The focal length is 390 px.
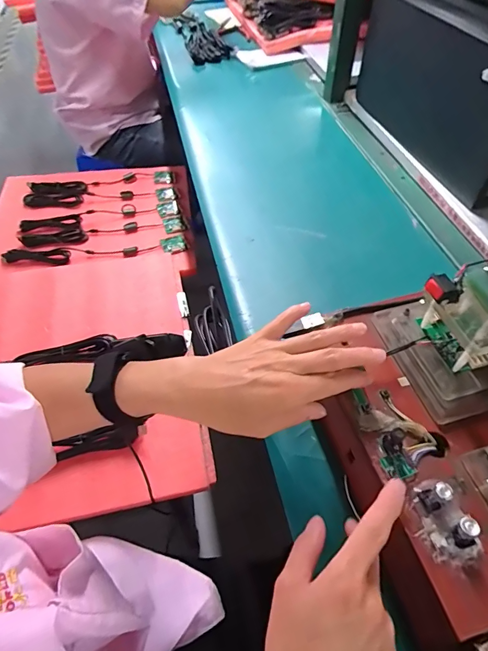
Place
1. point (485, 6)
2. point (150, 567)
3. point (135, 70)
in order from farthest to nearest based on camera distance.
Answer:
point (135, 70), point (485, 6), point (150, 567)

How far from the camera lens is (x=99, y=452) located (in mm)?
524

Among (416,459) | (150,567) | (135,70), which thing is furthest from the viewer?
(135,70)

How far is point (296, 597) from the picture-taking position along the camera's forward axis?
232 millimetres

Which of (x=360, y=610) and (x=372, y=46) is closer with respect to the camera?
(x=360, y=610)

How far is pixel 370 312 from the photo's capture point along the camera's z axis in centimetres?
37.8

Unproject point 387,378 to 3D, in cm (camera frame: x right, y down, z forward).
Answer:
(12.2, 4.5, 33.4)

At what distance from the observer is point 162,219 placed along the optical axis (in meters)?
1.001

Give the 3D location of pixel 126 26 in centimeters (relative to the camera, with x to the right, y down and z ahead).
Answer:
(-28.8, -73.3, 96.3)

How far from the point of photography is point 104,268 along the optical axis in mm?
714

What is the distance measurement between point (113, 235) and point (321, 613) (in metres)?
0.905

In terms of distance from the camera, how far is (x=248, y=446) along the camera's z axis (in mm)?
700

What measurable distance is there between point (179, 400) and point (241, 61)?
100.8 centimetres

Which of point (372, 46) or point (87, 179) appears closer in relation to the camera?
point (372, 46)

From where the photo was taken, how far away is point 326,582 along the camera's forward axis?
0.746ft

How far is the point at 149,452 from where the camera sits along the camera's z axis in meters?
0.533

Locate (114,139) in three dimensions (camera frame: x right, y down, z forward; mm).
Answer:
(-395, -568, 1201)

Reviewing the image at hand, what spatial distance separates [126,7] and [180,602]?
1134 mm

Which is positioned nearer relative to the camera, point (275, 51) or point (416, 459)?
point (416, 459)

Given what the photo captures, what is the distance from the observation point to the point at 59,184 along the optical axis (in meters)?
1.059

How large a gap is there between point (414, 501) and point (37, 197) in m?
1.111

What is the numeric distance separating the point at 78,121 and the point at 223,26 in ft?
1.692

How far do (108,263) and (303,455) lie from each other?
0.520 meters
